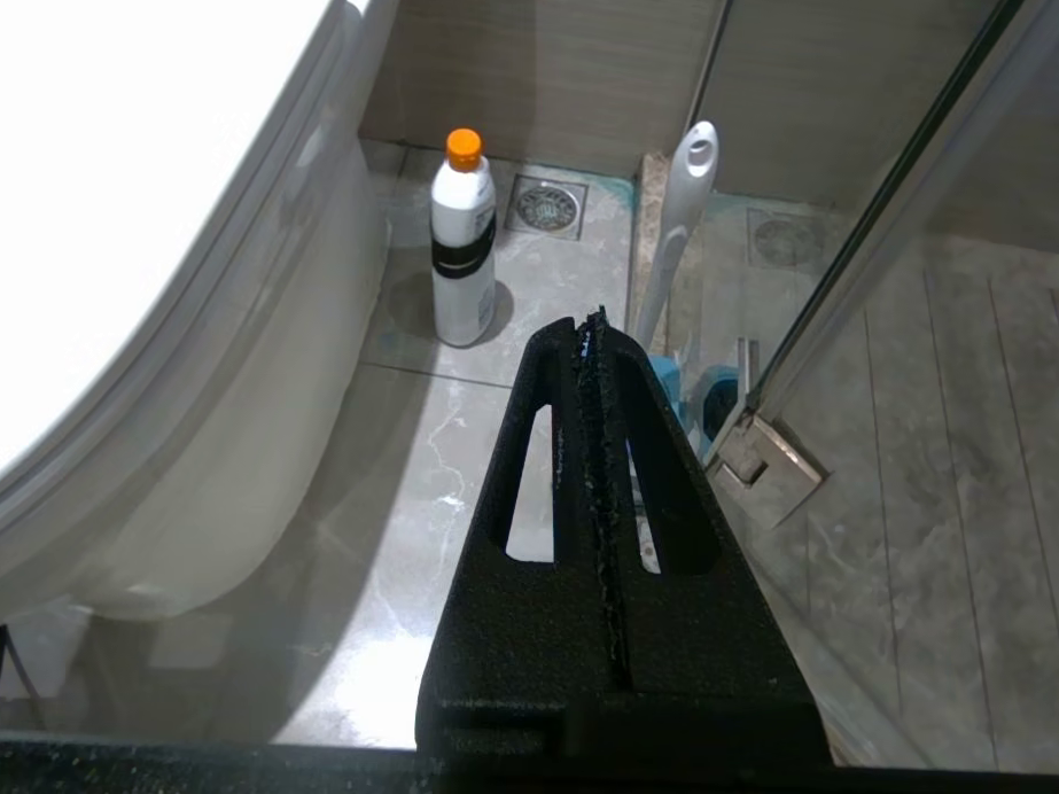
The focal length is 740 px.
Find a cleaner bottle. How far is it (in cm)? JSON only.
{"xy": [462, 242], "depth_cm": 70.0}
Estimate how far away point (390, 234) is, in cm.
92.1
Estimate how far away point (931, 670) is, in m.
0.66
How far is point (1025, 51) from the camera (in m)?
0.24
